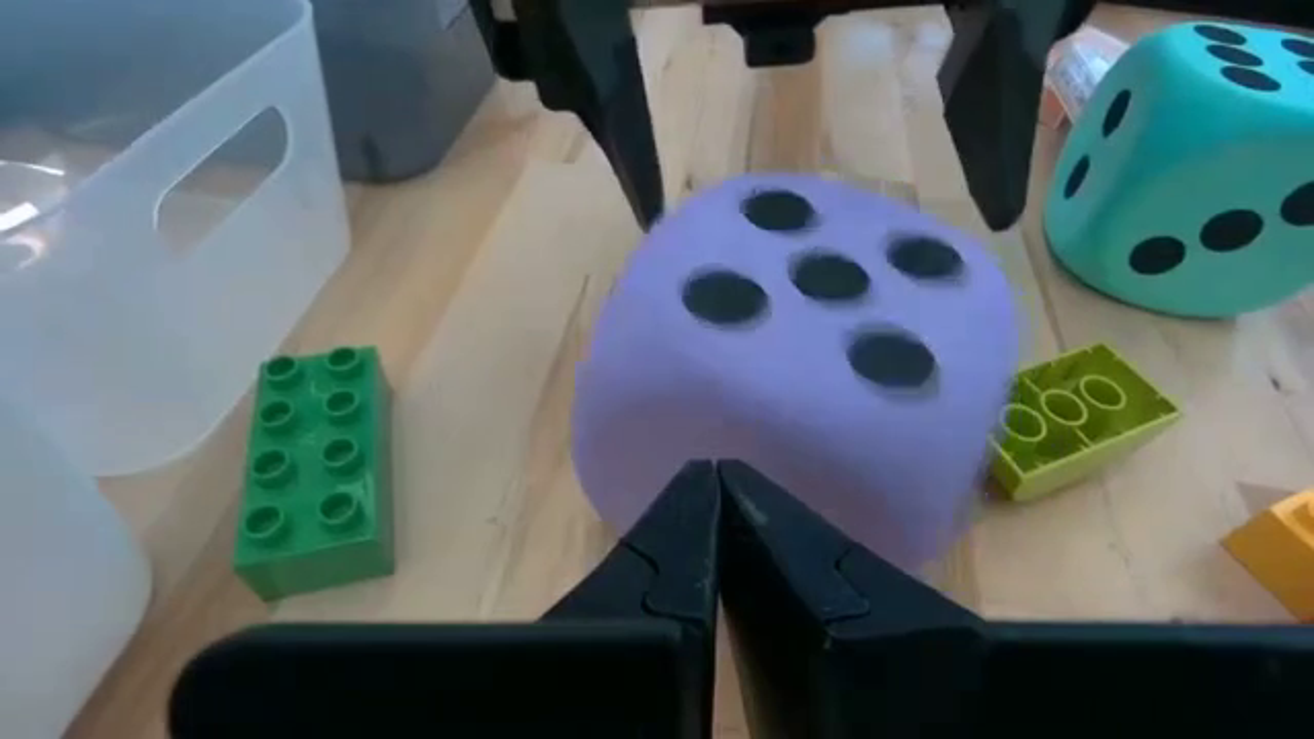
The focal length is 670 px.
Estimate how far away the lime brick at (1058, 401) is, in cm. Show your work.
True size ≈ 3.4 cm
Edges: (1037, 364), (1096, 468)
Apparent size = √((1096 - 1037)² + (468 - 364)²) = 120 px
Depth = focal length × true size / apparent size = 670 × 3.4 / 120 = 19.0 cm
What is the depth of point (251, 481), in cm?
16.0
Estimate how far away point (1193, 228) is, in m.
0.23
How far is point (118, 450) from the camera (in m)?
0.17
